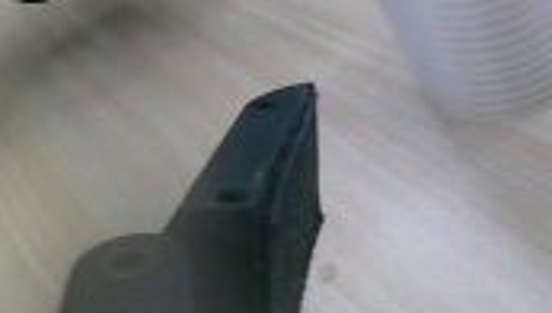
From the viewpoint of this photo, the surface at (161, 263) is 73 mm away.
Between the surface at (502, 186) and the surface at (311, 65), the one that lies farther from the camera is the surface at (311, 65).
The surface at (374, 132) appears at a camera distance of 242 mm.
Checking the surface at (253, 33) against the surface at (272, 161), the one with less depth is the surface at (272, 161).
The distance from the camera to the surface at (113, 49) is 348 mm.
distance from the surface at (253, 33) to the surface at (113, 49) is roughly 77 mm
Between the surface at (311, 65) and the surface at (374, 132), the distance is 51 mm.
